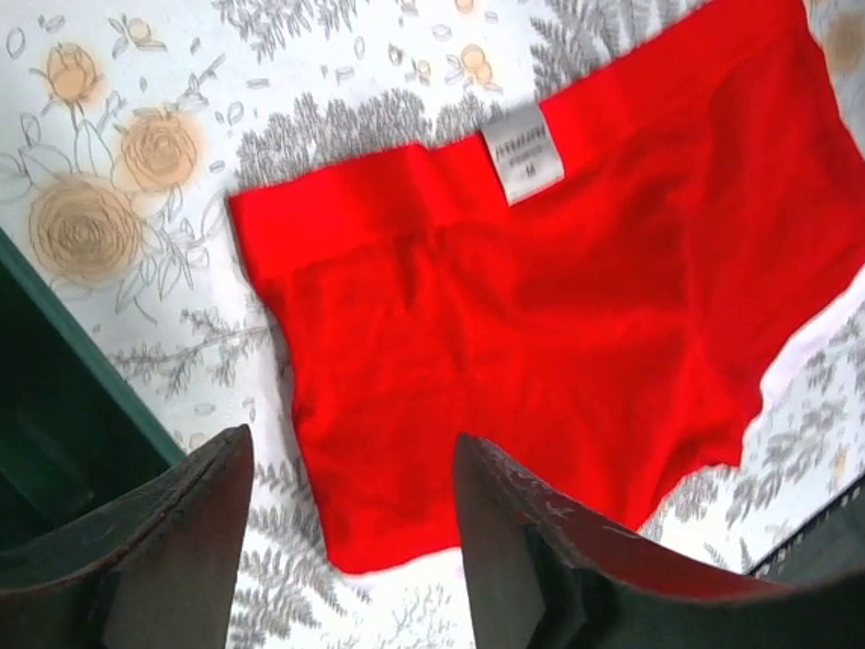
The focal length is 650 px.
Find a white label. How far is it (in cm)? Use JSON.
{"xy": [525, 159], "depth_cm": 29.1}
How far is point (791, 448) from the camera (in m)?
0.38
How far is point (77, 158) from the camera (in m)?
0.24
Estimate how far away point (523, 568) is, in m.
0.09
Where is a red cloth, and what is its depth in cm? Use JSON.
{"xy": [564, 324], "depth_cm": 28.6}
